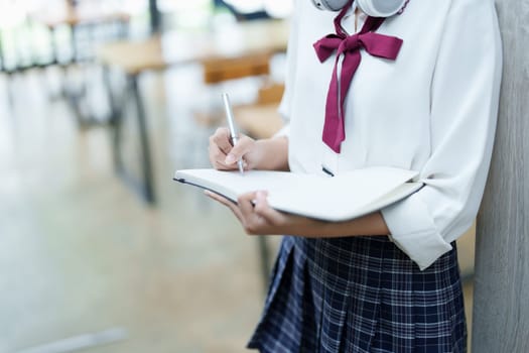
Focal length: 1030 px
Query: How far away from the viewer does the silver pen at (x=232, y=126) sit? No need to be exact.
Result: 1.8m.
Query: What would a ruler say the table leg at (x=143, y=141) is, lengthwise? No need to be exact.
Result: 0.6m.
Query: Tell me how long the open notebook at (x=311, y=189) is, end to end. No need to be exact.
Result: 0.4m.
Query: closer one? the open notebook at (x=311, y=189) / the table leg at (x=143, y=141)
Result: The open notebook.
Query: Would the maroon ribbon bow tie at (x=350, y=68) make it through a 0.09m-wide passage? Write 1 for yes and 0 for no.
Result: 0
